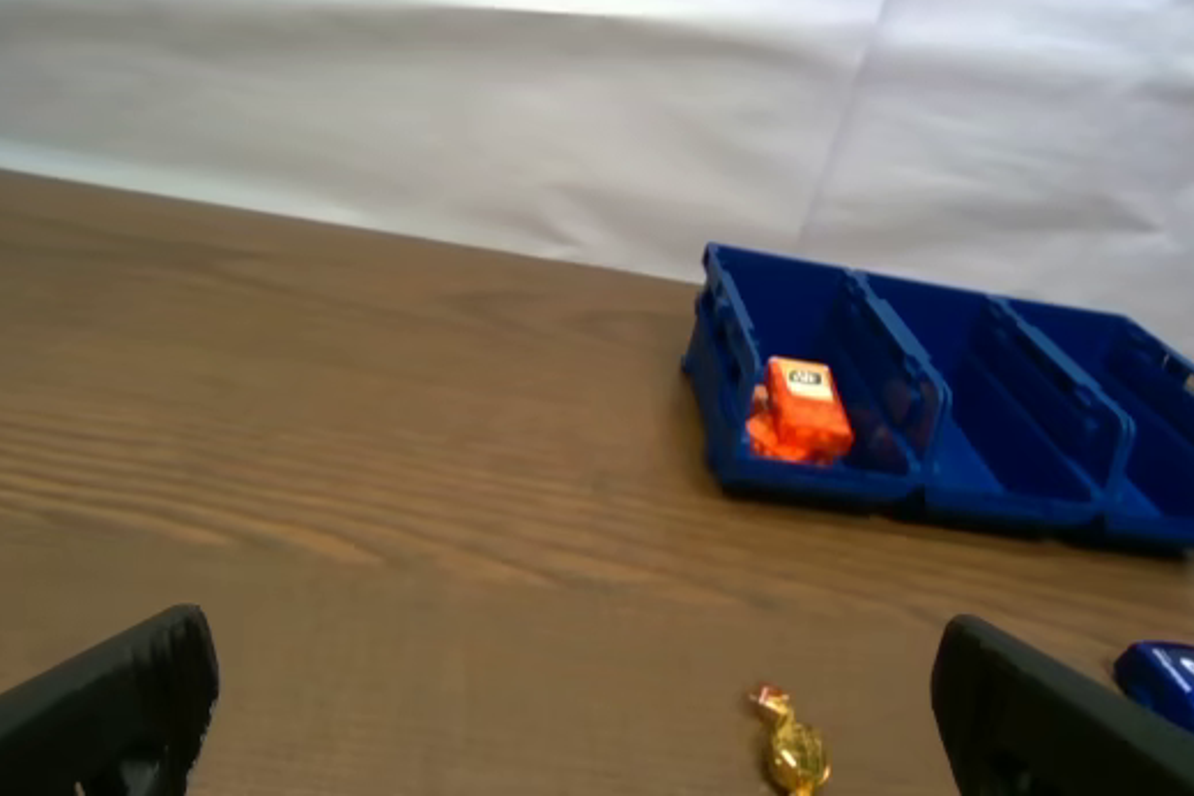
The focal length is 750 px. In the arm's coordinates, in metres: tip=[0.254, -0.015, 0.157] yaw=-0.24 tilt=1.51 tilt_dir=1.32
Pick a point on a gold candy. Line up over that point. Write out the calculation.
Gold candy: pixel (797, 751)
Where the gripper would land: below the image
Gap right in the image ~ 0.106 m
Gap up in the image ~ 0.099 m
Image right, in the arm's axes = (cos(yaw), sin(yaw)) = (cos(-0.24), sin(-0.24)) = (0.971, -0.238)
Image up, in the arm's axes = (-sin(yaw), cos(yaw)) = (0.238, 0.971)
Move = gap right * image right + gap up * image up = 0.106 * (0.971, -0.238) + 0.099 * (0.238, 0.971) = (0.126, 0.071) m
Goal = tip + move = (0.254, -0.015) + (0.126, 0.071) = (0.380, 0.056) m
Distance to move = sqrt(0.126**2 + 0.071**2) = 0.145 m
Already lined up (within 0.02 m)? 0.145 >= 0.02, so no
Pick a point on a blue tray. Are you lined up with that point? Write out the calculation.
Blue tray: pixel (1038, 424)
Where the gripper would land: below the image
Gap right in the image ~ 0.278 m
Gap up in the image ~ 0.306 m
Image right, in the arm's axes = (cos(yaw), sin(yaw)) = (cos(-0.24), sin(-0.24)) = (0.971, -0.238)
Image up, in the arm's axes = (-sin(yaw), cos(yaw)) = (0.238, 0.971)
Move = gap right * image right + gap up * image up = 0.278 * (0.971, -0.238) + 0.306 * (0.238, 0.971) = (0.343, 0.231) m
Goal = tip + move = (0.254, -0.015) + (0.343, 0.231) = (0.597, 0.216) m
Distance to move = sqrt(0.343**2 + 0.231**2) = 0.414 m
Lined up (within 0.02 m)? 0.414 >= 0.02, so no
